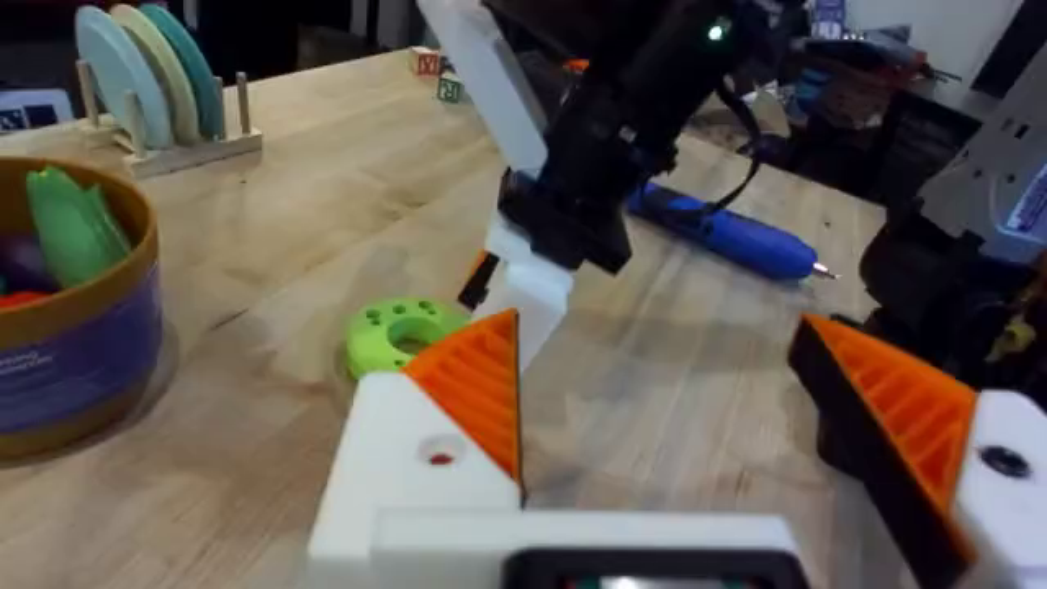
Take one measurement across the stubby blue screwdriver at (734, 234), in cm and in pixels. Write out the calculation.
Physical span ≈ 4.4 cm
Endpoints: (725, 256), (743, 216)
Span in pixels = √((743 − 725)² + (256 − 216)²) = 44 px
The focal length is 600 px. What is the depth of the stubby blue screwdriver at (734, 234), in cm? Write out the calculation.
Distance = focal length × physical span / span in pixels = 600 × 4.4 / 44 = 60.0 cm
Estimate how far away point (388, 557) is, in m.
0.10
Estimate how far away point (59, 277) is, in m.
0.30
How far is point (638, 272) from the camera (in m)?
0.56
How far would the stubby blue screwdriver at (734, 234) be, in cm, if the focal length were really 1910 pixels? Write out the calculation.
Distance = focal length × physical span / span in pixels = 1910 × 4.4 / 44 = 191.0 cm
